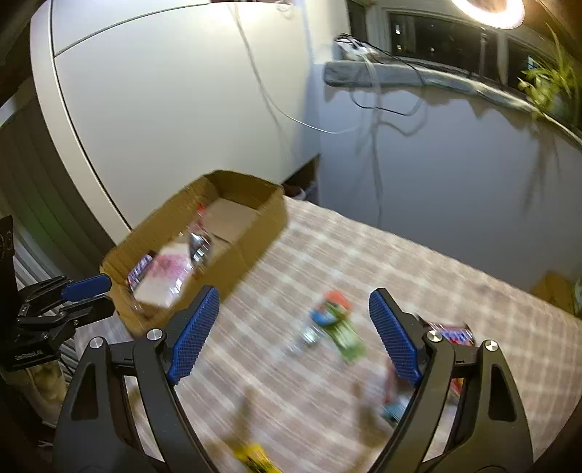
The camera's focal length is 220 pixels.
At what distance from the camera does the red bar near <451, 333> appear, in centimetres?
16 cm.
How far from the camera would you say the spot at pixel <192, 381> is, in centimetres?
18 cm.
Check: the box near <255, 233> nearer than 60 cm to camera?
Yes.
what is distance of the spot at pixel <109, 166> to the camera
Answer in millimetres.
263 mm.
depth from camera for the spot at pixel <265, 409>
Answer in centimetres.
16 cm.
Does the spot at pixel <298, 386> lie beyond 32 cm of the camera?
No.
